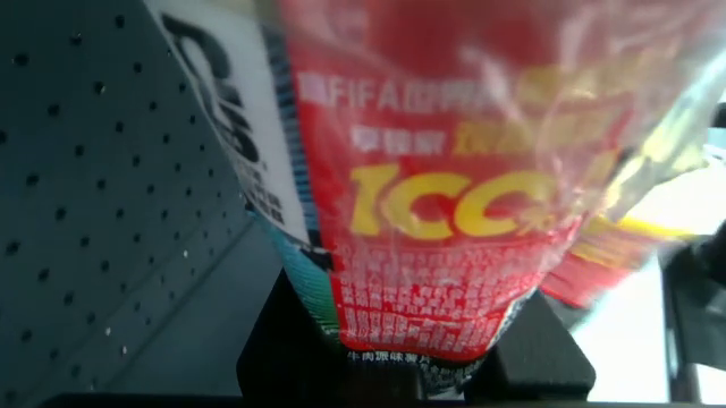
depth from camera for pixel (111, 374)
=> 267 mm.
camera to pixel (212, 387) distance pls
=> The depth is 272 mm.
How far is pixel (235, 328) from me, looking through this camera?
=> The camera is 305 mm from pixel (235, 328).
Let me know the depth of pixel (73, 86).
=> Looks like 176 mm.
What depth does the camera see pixel (179, 244) at?
=> Pixel (179, 244) sits about 289 mm away.
How far back from the lens is pixel (119, 219)?
=> I'd estimate 229 mm.
